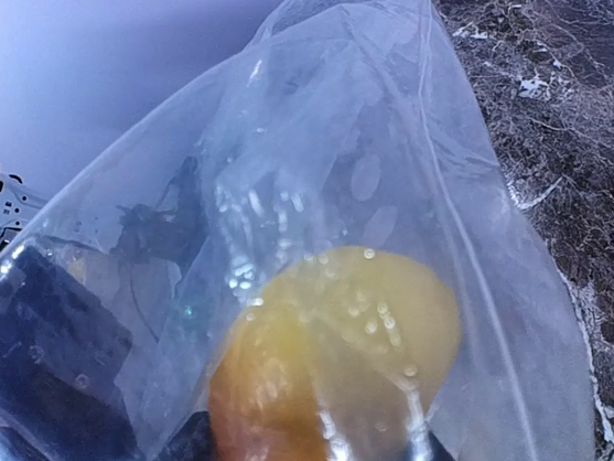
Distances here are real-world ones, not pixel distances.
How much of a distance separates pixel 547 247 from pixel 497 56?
0.197 m

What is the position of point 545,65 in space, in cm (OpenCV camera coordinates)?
(22.0, -15.4, 28.0)

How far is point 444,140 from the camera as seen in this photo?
0.334m

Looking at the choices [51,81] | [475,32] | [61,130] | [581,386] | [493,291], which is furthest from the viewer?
[61,130]

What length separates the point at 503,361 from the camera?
0.250 meters

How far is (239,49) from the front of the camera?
0.611 metres

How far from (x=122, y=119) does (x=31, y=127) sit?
18.7 centimetres

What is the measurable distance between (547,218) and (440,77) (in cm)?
18.6

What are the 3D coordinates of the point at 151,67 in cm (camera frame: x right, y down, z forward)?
(-27.1, -28.6, 58.2)

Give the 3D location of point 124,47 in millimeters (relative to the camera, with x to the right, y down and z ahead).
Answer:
(-308, -310, 538)

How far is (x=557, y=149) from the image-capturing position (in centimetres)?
26.2

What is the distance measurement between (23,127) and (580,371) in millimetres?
862

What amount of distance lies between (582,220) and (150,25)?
64.2cm

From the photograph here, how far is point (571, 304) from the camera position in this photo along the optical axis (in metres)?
0.229

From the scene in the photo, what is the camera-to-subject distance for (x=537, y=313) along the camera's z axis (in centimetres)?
24.7

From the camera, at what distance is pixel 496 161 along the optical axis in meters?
0.300

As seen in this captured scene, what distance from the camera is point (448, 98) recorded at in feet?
1.133

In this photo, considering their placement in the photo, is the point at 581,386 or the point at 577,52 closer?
the point at 581,386

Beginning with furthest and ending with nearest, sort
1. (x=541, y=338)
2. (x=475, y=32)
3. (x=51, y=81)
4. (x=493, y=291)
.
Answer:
(x=51, y=81) → (x=475, y=32) → (x=493, y=291) → (x=541, y=338)

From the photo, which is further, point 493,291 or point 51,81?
point 51,81

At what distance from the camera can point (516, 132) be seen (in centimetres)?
29.1

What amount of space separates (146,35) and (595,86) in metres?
0.627
